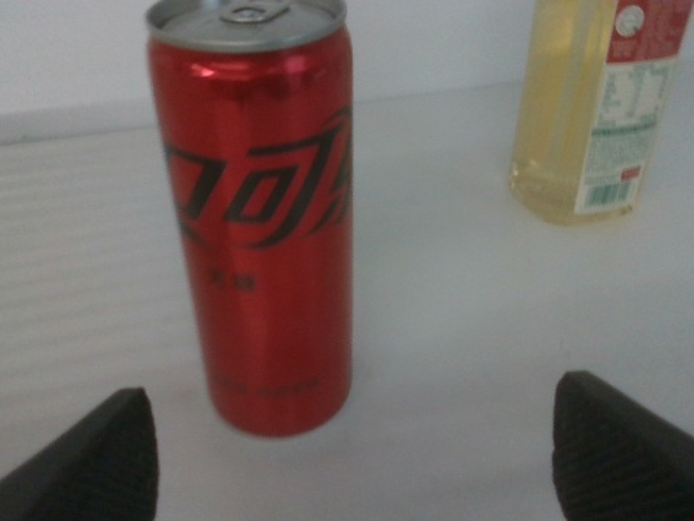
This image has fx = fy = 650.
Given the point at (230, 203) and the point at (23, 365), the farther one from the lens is the point at (23, 365).
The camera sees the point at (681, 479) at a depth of 3 inches.
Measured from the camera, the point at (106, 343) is 11 inches away.
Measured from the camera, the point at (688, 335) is 11 inches away.
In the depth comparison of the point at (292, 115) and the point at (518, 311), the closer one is the point at (292, 115).
